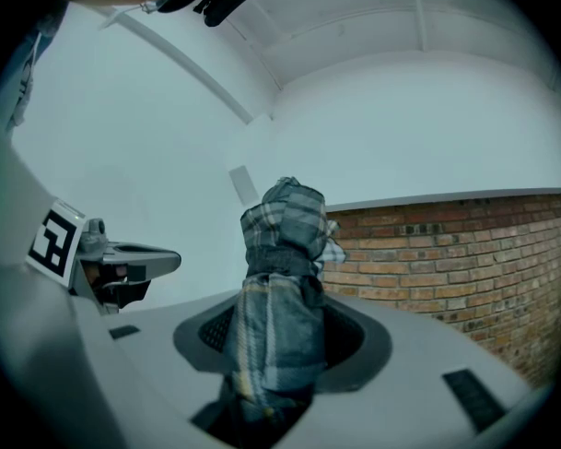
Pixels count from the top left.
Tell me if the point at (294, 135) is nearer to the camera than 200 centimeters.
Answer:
yes
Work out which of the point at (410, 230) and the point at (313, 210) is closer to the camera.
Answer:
the point at (313, 210)
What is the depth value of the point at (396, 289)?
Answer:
about 47.5 centimeters
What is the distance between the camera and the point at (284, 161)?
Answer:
about 84.9 centimeters
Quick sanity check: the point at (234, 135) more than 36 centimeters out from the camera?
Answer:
yes
